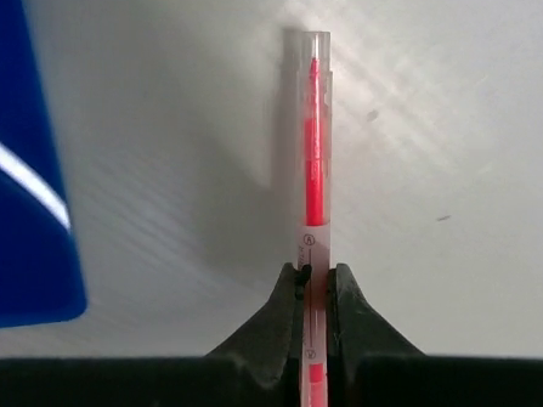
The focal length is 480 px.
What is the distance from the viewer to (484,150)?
0.513ft

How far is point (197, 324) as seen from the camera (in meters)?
0.170

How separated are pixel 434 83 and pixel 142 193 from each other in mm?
97

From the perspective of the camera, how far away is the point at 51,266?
15.5 centimetres

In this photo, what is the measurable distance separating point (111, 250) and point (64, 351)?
42mm

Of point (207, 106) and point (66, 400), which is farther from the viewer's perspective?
point (207, 106)

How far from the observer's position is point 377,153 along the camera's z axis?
0.153 metres

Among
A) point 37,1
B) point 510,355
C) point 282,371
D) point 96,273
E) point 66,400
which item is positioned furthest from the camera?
point 510,355

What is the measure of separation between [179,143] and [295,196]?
0.040 m

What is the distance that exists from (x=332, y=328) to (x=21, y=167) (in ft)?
0.332

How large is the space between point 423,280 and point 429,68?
7.7cm

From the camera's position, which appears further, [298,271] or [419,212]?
[419,212]

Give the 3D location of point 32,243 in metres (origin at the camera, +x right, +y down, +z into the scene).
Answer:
(-0.072, 0.012, 0.151)

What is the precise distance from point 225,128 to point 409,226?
0.072 meters

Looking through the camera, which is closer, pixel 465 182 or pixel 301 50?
pixel 301 50

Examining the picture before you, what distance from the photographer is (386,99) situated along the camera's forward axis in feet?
0.479

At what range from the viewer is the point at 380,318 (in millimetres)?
96

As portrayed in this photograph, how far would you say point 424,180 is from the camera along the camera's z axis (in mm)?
158

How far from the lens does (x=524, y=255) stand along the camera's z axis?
175 millimetres

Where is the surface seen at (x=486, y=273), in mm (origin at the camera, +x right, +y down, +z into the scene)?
(82, 27, 176)

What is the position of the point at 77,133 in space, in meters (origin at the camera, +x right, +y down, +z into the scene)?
(-0.055, -0.020, 0.141)

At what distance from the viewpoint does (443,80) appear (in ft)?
0.478

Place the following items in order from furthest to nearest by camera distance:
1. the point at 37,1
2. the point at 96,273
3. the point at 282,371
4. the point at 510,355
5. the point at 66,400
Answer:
the point at 510,355, the point at 96,273, the point at 37,1, the point at 282,371, the point at 66,400
